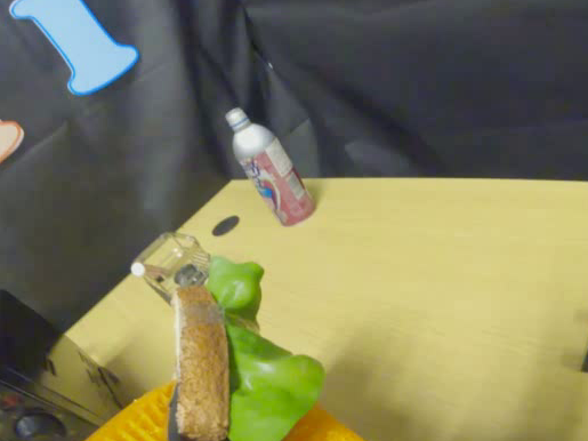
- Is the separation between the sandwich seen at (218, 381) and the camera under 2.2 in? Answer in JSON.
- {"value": false}
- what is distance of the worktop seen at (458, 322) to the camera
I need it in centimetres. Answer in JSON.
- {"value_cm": 28.3}
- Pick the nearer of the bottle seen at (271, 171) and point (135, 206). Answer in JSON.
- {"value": "bottle seen at (271, 171)"}
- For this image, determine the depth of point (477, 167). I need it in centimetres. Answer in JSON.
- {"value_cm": 84.4}
